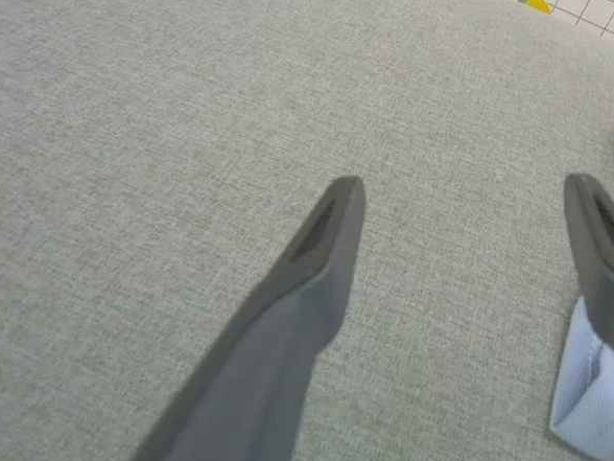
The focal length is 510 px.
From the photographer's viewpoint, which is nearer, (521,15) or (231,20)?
(231,20)

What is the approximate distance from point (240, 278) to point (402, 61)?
0.497 ft

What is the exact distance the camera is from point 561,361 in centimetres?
17.1

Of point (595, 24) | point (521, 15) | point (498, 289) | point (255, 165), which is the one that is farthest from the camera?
point (595, 24)

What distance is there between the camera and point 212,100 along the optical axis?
0.768 ft

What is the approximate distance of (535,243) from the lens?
0.199 meters

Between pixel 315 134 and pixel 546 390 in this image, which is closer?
pixel 546 390

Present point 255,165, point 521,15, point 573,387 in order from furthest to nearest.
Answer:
1. point 521,15
2. point 255,165
3. point 573,387

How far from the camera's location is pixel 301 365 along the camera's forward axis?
0.080 meters

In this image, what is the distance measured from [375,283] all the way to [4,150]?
0.466ft

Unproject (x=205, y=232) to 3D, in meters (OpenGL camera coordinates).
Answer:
(-0.034, 0.000, -0.195)

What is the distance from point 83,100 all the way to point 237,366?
18.9 centimetres

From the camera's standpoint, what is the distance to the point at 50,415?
0.162 m

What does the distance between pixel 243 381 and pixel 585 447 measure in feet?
0.433

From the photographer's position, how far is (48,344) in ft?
0.566

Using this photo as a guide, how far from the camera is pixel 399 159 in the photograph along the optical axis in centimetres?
22.0

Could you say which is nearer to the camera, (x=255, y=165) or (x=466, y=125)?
(x=255, y=165)

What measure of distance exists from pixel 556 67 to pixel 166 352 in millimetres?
268

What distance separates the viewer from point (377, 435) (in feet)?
0.520

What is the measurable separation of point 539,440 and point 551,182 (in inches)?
4.57

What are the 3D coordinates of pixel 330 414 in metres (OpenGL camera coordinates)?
(0.008, -0.054, -0.162)

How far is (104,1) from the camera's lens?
277mm

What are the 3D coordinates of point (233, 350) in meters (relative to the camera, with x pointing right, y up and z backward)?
(-0.009, -0.015, -0.074)
